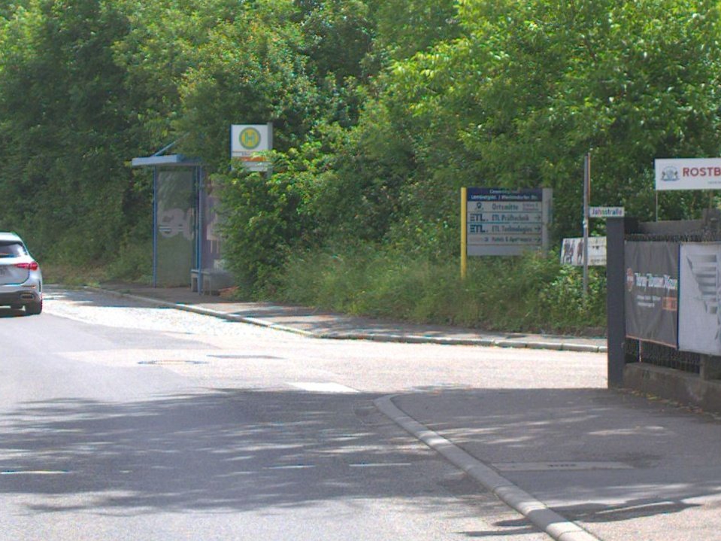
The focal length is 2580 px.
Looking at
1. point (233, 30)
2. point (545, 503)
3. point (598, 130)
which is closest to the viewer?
point (545, 503)

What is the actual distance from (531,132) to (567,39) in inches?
105

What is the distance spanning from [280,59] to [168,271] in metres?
12.5

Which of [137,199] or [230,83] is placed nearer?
[230,83]

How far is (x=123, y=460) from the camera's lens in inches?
648

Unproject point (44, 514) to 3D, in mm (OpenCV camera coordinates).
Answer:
(-1660, 1272, 13489)

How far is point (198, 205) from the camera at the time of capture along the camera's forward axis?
57.0 m

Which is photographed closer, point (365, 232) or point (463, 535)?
point (463, 535)

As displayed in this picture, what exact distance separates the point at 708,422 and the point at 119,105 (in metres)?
48.7

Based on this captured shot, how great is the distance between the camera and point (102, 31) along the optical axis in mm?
66044

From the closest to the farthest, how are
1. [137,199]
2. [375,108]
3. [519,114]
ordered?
1. [519,114]
2. [375,108]
3. [137,199]

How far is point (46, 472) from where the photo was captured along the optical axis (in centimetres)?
1570

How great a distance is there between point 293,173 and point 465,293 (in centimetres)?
1043

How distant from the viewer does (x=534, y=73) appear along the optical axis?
4095cm

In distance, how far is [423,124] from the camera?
155ft

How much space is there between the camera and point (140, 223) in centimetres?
6578

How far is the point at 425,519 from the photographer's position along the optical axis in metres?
13.2

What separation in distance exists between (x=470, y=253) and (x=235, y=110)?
9.18 m

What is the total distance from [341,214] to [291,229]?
5.59 ft

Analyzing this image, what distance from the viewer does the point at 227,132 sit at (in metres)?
51.0

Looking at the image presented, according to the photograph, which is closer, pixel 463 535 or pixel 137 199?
pixel 463 535

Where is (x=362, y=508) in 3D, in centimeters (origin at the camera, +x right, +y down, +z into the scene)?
(1, 125, 1361)

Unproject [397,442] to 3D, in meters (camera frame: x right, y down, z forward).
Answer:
(0.25, 1.16, 17.50)
